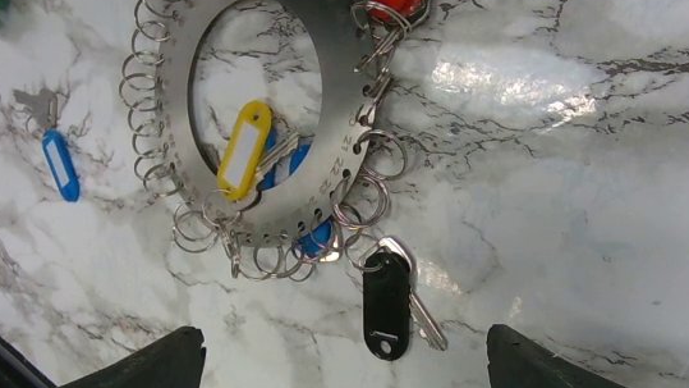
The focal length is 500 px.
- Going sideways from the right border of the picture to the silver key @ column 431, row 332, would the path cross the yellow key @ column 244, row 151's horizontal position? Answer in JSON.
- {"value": "no"}
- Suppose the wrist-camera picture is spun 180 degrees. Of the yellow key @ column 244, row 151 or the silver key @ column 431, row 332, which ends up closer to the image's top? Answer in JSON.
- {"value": "the silver key"}
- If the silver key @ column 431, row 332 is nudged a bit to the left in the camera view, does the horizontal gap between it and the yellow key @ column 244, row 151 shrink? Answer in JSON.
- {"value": "yes"}
